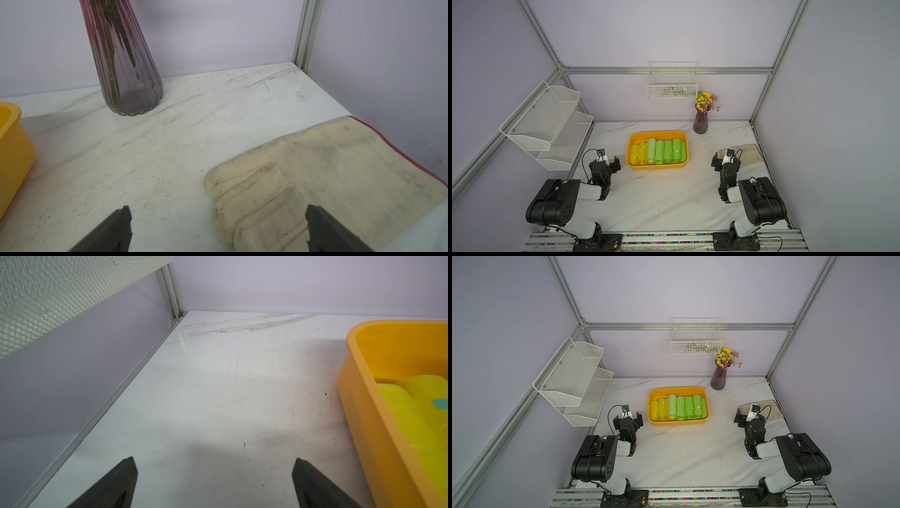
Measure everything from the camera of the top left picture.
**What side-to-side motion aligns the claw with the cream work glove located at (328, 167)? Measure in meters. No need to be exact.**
Compared with the fingertips, the cream work glove located at (328, 167) sits off to the side by 0.14 meters right.

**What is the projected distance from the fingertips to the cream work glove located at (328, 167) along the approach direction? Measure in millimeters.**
Moving straight along its axis, the tool tip reaches the level of the cream work glove located at (328, 167) after 116 millimeters.

